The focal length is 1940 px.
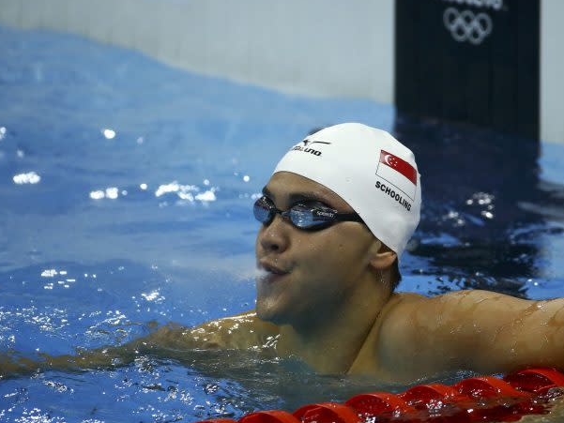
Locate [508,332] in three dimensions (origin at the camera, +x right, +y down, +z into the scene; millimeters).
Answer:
(624, 334, 5350)

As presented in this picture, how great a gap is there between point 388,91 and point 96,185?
4452mm

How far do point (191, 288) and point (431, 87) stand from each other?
689 centimetres

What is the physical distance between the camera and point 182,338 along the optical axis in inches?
270

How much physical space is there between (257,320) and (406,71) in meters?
9.20

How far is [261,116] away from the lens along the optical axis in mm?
15310

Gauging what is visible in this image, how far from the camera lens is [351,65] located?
53.2ft

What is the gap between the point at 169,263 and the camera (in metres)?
9.85

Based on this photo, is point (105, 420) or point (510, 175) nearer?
point (105, 420)

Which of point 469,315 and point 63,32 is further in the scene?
point 63,32

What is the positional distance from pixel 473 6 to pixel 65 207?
15.2 ft

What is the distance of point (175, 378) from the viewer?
6374 mm

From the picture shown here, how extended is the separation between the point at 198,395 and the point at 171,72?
10849mm

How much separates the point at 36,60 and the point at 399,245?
10.2m

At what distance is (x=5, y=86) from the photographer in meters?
14.9

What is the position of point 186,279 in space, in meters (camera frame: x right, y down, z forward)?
(-0.46, 0.33, 9.29)

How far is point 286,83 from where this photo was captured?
16.5m

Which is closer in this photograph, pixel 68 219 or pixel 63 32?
pixel 68 219

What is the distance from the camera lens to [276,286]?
18.8 feet

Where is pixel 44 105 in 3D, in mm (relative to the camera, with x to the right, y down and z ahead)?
(-1793, -801, 14609)

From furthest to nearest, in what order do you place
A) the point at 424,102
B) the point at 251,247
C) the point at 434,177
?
the point at 424,102 → the point at 434,177 → the point at 251,247

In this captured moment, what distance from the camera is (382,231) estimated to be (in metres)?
5.95

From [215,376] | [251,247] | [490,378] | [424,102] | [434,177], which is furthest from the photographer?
[424,102]
